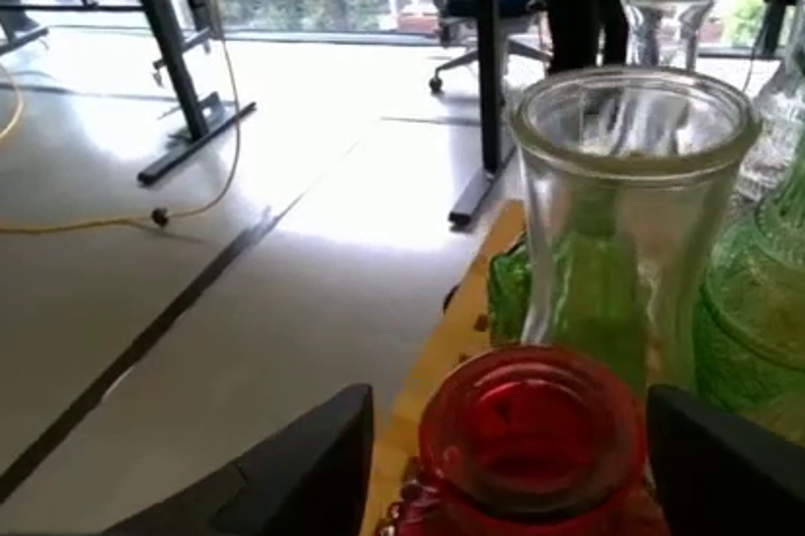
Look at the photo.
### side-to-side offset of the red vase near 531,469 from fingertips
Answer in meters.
0.002 to the right

